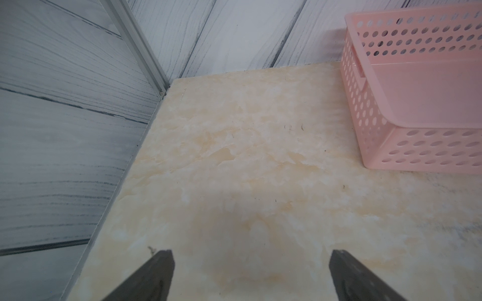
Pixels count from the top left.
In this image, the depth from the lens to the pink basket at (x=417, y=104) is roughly 10.1 inches.
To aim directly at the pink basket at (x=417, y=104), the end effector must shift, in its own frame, up.
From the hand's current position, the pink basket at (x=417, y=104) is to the right.
